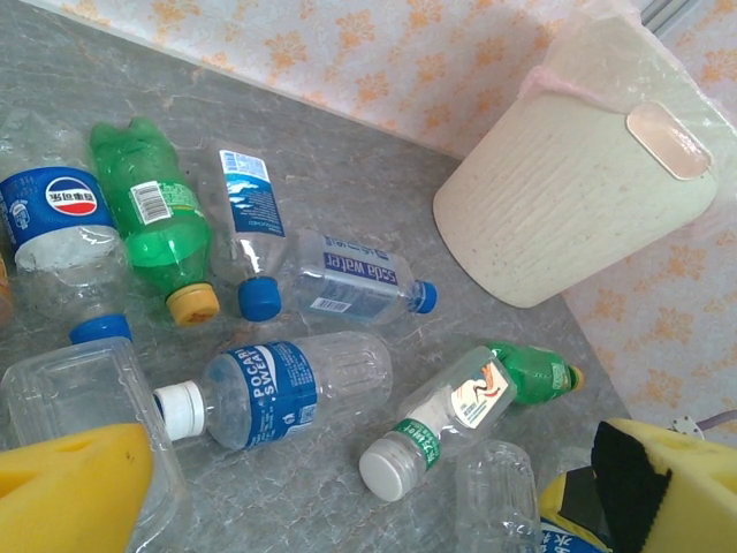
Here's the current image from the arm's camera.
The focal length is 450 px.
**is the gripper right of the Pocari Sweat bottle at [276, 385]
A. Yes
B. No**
A.

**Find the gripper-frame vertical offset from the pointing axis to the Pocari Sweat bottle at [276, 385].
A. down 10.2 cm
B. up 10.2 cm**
A.

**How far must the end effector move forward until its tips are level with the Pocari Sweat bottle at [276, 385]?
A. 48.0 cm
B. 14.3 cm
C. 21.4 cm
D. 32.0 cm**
B.

